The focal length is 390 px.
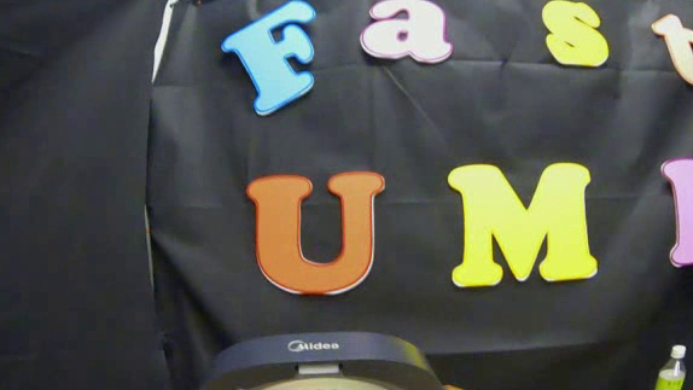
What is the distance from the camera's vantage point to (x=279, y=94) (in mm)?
888

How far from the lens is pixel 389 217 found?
80.3 centimetres

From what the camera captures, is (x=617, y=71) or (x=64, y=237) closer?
(x=64, y=237)

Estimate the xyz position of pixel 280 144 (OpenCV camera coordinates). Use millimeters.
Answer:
(-151, -134, 875)

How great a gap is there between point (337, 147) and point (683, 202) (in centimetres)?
83.4

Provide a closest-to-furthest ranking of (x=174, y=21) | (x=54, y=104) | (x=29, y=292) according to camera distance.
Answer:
(x=29, y=292) → (x=54, y=104) → (x=174, y=21)

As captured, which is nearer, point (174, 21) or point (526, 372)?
point (526, 372)

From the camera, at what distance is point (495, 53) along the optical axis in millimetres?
803

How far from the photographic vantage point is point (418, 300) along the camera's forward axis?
30.13 inches

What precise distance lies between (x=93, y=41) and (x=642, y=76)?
133.2 centimetres

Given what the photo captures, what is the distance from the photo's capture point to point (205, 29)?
0.955 metres

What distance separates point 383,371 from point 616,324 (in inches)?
29.27

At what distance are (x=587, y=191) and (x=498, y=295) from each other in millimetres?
329

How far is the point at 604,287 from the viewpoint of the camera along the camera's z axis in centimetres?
68.2

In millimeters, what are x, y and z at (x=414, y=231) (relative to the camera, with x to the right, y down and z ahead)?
(142, 85, 790)

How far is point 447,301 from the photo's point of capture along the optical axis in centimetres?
75.5

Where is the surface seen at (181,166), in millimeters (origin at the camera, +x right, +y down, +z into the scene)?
(-392, -85, 861)

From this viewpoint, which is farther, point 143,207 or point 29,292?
point 143,207

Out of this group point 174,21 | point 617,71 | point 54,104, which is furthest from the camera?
point 174,21

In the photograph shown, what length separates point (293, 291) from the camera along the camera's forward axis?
0.812 meters

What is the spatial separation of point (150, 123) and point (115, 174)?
0.619ft

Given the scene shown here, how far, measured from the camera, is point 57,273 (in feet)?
2.003

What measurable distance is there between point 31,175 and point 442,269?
0.883 m
